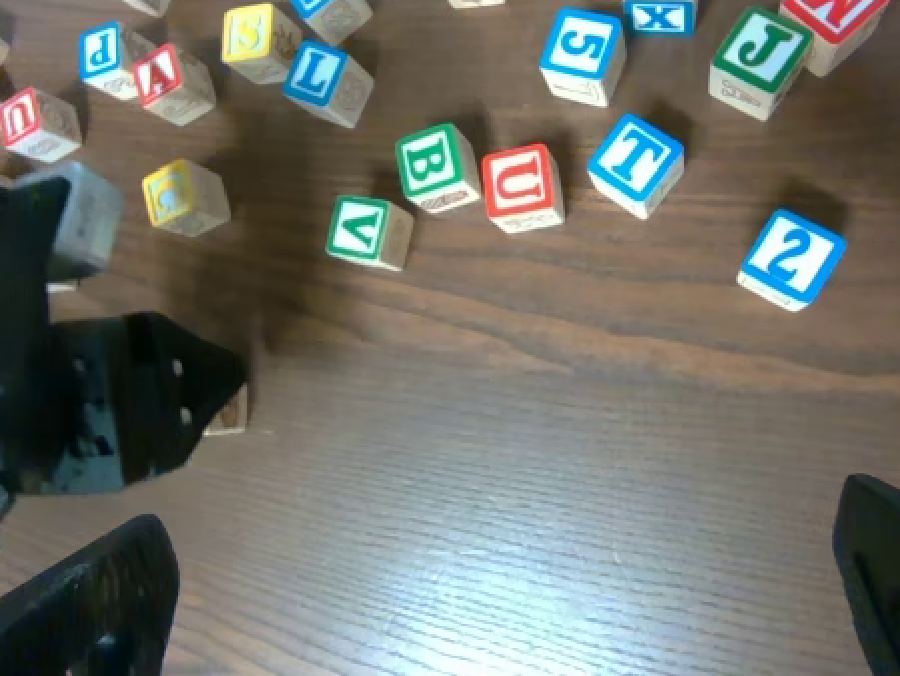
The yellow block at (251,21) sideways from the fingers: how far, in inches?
4.9 left
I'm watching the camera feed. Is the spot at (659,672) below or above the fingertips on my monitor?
below
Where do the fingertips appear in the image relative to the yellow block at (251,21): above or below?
below
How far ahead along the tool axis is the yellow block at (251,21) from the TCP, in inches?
12.0
